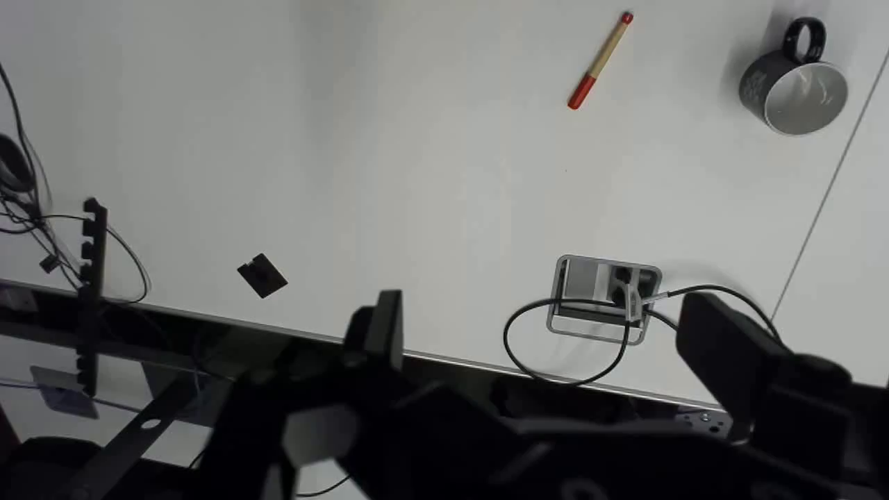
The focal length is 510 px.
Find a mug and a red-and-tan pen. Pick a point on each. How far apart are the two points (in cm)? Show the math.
Mug: at (794, 89), depth ≈ 64.9 cm
Red-and-tan pen: at (585, 85), depth ≈ 70.2 cm
Difference in the image plane ≈ 25.3 cm
Depth difference = 70.2 − 64.9 = 5.3 cm
Distance = √(difference in the image plane² + depth difference²) = √(25.3² + 5.3²) = 25.8 cm
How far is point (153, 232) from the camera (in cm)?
100.4
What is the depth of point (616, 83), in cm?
69.8
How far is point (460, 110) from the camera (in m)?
0.759
